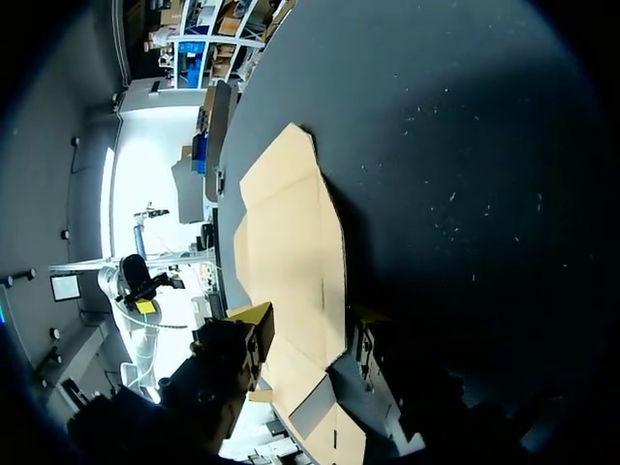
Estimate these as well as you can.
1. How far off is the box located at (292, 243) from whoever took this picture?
16 cm, roughly.
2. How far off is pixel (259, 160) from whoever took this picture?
21 cm, roughly.
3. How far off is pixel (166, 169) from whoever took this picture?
253 cm, roughly.
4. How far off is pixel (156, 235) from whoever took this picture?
244 cm, roughly.
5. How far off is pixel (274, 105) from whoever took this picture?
19 cm, roughly.
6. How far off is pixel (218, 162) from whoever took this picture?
162 cm, roughly.
